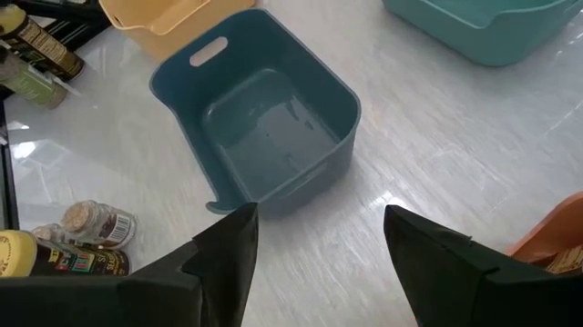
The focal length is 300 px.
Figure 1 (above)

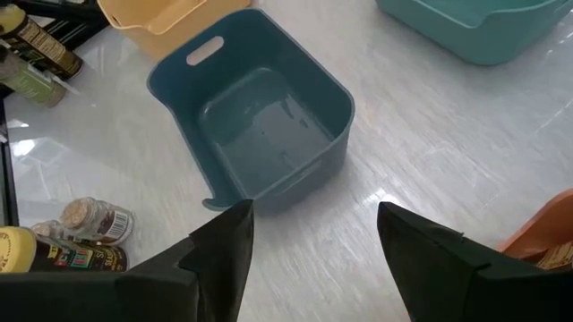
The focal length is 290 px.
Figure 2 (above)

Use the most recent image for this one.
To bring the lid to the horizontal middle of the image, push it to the right.
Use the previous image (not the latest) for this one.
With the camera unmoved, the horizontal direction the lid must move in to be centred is right.
